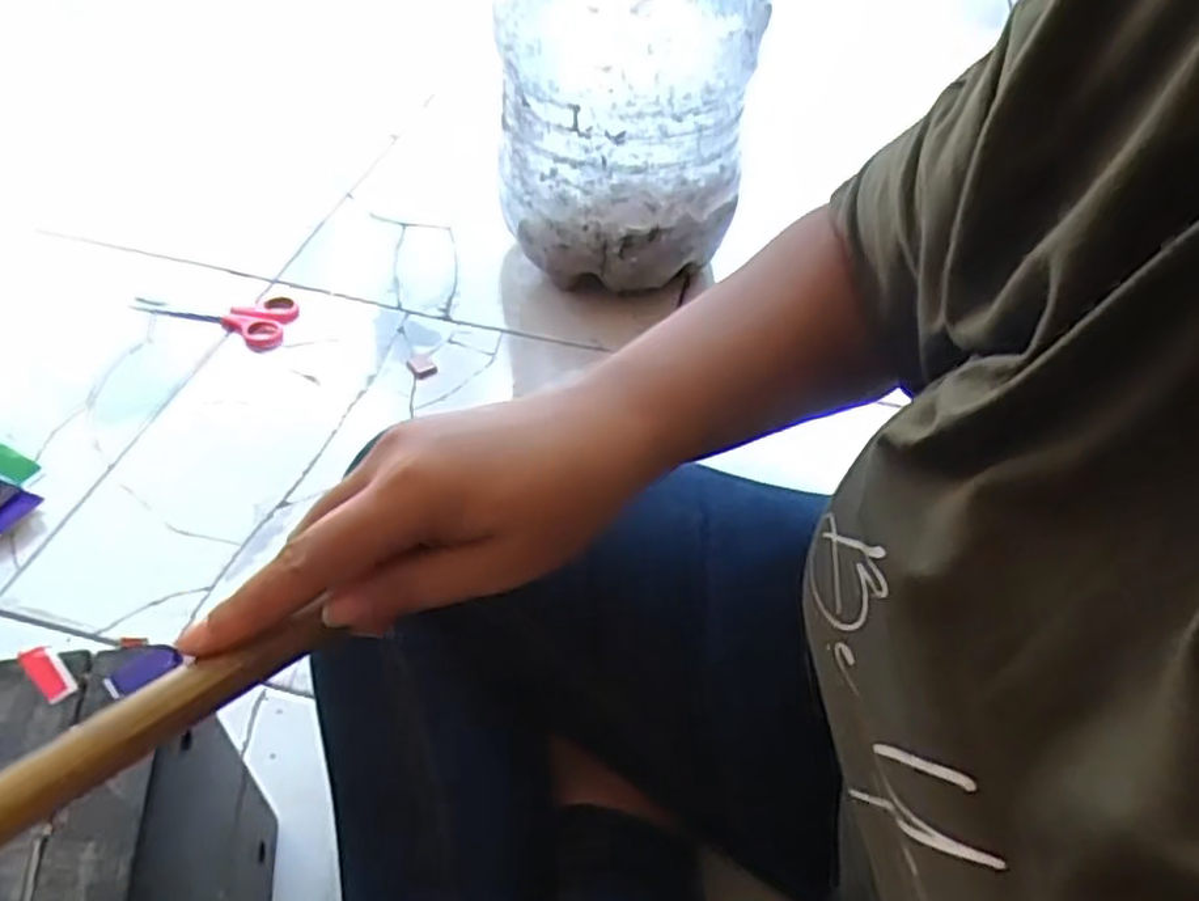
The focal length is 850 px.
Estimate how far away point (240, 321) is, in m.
0.814
